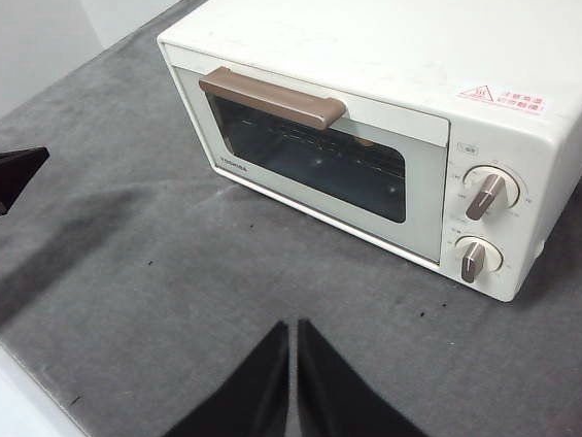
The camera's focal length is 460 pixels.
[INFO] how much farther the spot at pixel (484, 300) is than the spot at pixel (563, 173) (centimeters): 9.9
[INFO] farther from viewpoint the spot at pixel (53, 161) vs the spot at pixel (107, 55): spot at pixel (107, 55)
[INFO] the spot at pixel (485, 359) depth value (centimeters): 38.8
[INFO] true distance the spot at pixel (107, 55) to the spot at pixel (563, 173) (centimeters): 82.4
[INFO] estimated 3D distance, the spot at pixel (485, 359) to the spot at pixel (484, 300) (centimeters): 5.6
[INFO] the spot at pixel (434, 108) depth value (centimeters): 30.1
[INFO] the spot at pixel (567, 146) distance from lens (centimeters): 27.9
